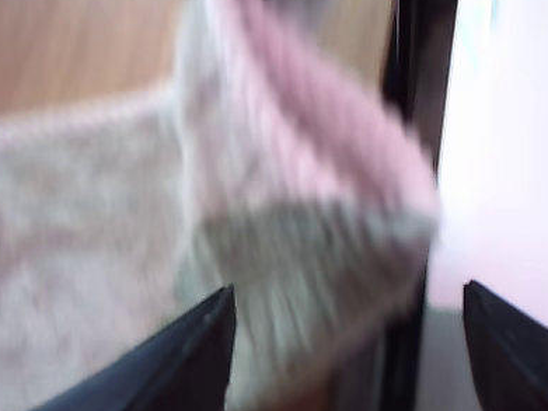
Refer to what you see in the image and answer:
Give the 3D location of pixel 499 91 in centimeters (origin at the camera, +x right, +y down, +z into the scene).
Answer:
(10.0, -5.0, 27.3)

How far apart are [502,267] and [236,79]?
6.58 inches

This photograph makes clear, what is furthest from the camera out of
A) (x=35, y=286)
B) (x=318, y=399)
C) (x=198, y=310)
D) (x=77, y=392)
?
(x=35, y=286)

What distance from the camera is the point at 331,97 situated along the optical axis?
0.453 feet

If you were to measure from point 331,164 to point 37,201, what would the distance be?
20.3 centimetres

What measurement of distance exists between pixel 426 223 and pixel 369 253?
0.042 ft

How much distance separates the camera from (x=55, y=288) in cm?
27.8

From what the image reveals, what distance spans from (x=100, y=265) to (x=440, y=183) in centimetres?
15.0

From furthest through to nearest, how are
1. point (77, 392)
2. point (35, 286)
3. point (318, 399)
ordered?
point (35, 286) > point (318, 399) > point (77, 392)

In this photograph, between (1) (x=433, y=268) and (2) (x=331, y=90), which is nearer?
(2) (x=331, y=90)

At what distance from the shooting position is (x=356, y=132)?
0.136m

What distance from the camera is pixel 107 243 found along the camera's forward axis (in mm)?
281

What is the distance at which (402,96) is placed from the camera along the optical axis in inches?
11.28

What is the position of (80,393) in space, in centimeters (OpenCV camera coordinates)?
(-2.7, 2.6, 9.4)

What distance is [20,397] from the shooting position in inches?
10.56

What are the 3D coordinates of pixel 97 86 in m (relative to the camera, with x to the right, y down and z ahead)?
(-0.086, -0.058, 0.314)

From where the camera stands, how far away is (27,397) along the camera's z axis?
0.878ft

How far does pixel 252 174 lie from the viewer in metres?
0.130

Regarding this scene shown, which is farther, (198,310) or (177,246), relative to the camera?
(177,246)

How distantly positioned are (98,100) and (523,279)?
0.210 m

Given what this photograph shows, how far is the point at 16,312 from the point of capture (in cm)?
27.8

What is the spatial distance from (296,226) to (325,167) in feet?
0.045

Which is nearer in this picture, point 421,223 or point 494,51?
point 421,223
